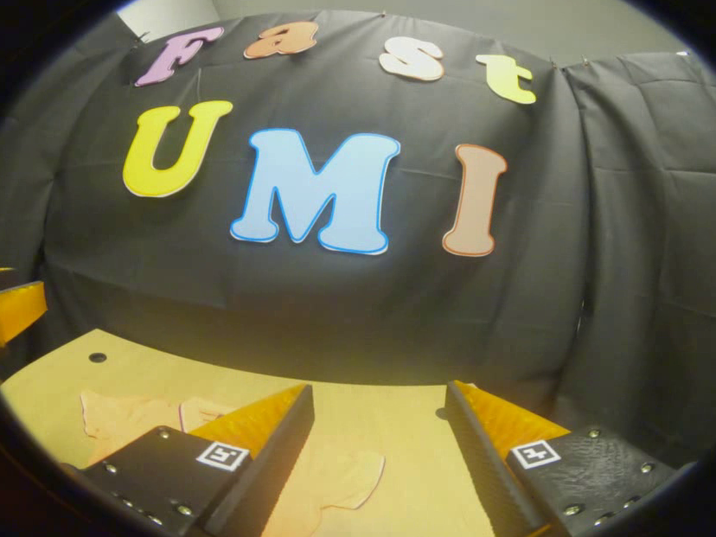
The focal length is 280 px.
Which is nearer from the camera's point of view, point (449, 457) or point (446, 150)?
point (449, 457)

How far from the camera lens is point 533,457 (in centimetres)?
5.2

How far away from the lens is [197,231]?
22.12 inches

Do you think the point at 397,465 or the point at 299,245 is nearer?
the point at 397,465

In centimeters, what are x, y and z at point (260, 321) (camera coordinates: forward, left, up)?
(58.1, 21.7, -13.2)

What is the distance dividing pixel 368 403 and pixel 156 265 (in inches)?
24.34

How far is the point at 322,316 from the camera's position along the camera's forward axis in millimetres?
593

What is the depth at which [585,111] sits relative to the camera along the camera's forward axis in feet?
1.648

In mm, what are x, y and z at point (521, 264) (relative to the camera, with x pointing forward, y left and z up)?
(596, -398, 12)

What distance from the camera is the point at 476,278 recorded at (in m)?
0.614

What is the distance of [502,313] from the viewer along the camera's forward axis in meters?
0.619

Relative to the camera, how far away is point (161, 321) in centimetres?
55.8

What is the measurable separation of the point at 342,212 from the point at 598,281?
65.7 centimetres

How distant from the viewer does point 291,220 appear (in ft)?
1.897

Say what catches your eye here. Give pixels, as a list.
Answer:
- shirt (335, 487)

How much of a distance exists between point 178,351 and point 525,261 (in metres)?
0.909

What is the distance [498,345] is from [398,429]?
36.0 centimetres
